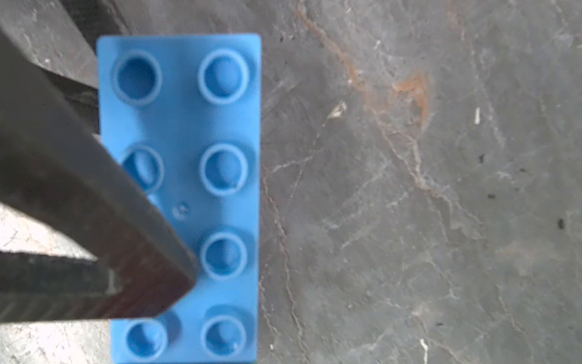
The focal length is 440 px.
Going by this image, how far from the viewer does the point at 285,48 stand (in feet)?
0.543

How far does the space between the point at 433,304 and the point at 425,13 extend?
10.4 cm

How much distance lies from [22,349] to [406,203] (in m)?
0.160

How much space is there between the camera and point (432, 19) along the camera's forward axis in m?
0.178

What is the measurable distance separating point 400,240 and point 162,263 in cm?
13.1

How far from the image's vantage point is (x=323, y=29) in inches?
6.63

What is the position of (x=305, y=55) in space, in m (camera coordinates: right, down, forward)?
(0.003, -0.042, 0.168)

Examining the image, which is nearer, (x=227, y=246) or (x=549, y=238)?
(x=227, y=246)

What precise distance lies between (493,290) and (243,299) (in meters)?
0.141

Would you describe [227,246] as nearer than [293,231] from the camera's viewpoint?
Yes

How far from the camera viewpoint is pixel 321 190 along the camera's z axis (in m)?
0.176

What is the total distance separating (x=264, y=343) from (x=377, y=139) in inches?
3.39

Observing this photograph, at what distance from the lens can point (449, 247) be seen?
192 millimetres

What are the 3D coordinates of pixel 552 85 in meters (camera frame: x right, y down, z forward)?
(0.093, -0.033, 0.194)

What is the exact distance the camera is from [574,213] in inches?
8.03

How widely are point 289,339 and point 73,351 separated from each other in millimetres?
87

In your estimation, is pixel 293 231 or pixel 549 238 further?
pixel 549 238

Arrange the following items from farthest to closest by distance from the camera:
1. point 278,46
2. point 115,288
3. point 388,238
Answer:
1. point 388,238
2. point 278,46
3. point 115,288

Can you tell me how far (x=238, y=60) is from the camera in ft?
0.279

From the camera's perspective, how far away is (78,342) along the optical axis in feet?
0.517

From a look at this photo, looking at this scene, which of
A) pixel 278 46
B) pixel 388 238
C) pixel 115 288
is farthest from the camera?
pixel 388 238

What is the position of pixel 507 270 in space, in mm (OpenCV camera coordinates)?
(83, 34, 200)

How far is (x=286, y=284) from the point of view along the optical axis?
0.177 m
